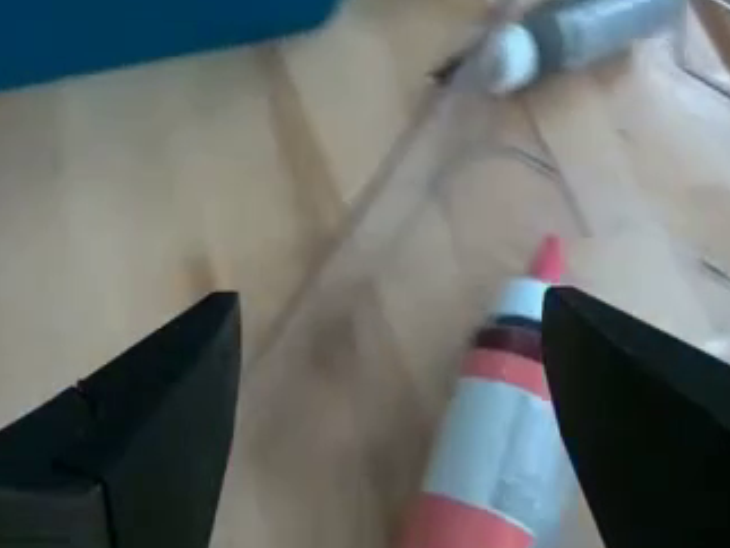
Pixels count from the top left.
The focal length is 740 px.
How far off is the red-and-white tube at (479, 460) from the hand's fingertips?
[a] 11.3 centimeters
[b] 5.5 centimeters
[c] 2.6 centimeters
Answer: a
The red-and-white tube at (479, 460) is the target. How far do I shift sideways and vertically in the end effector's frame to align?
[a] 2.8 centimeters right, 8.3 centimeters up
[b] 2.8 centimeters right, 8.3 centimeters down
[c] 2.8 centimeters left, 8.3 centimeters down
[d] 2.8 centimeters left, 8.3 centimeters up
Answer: b
